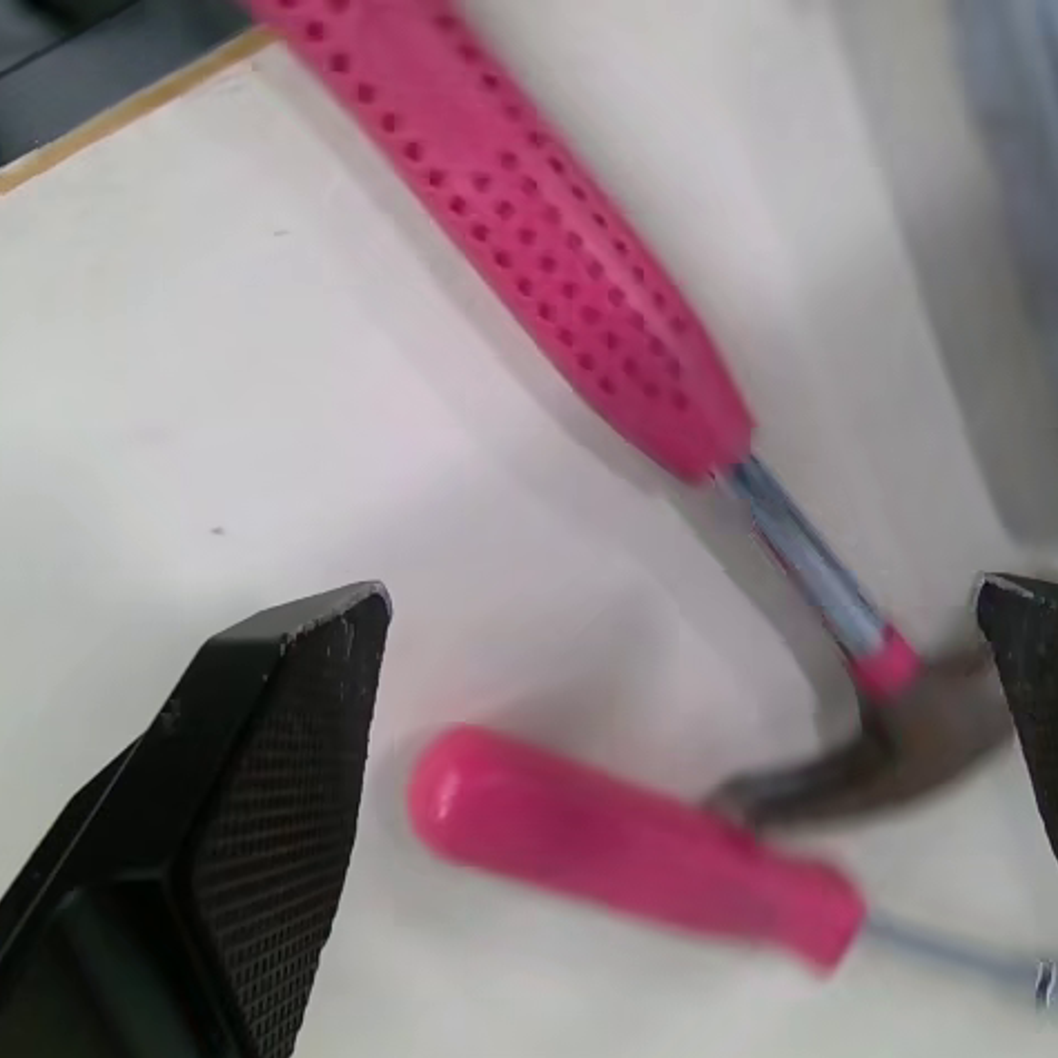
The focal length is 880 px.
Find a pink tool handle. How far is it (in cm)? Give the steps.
Pixel: (502, 807)
Edges: (618, 909), (656, 793)
Size in the image = sqrt((656 - 618)**2 + (909 - 793)**2) = 122 px
Actual size ~ 1.9 cm
Distance = focal length * actual size / size in the image = 880 * 1.9 / 122 = 13.7 cm
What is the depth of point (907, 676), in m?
0.148
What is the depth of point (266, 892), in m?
0.067
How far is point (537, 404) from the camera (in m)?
0.132
